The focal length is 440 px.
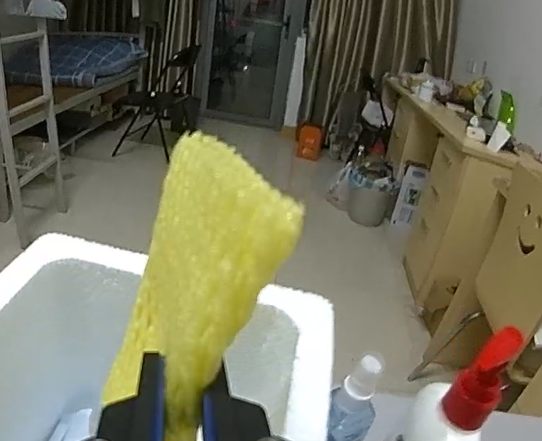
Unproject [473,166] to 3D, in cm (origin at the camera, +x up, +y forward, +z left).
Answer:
(21.1, 153.3, -78.1)

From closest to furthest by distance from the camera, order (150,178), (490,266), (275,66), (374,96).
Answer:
1. (490,266)
2. (150,178)
3. (374,96)
4. (275,66)

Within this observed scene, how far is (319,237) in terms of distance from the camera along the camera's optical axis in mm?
2252

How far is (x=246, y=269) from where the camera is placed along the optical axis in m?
0.093

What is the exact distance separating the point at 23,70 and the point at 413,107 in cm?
250.4

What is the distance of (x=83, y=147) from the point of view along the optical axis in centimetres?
280.7

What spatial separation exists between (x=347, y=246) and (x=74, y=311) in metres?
2.075

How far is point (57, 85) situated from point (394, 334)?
2489 millimetres

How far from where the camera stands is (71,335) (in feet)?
0.784

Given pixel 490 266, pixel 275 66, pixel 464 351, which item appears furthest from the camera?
pixel 275 66

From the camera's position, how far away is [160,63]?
344.2 centimetres

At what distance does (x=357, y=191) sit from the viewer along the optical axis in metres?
2.409

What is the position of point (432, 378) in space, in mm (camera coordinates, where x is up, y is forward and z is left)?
(-558, 1460, -620)

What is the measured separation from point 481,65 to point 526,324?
2327 millimetres

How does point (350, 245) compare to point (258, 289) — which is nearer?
point (258, 289)

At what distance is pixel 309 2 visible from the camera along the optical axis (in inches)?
131.85

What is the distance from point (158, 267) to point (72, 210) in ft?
6.958

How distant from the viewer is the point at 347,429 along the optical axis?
0.261m

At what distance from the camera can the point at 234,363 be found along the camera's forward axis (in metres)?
0.240

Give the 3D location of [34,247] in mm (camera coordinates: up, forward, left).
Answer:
(-14, 223, 134)

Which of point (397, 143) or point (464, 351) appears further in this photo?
point (397, 143)

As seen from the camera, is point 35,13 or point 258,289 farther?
point 35,13

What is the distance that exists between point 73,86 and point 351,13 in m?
2.191
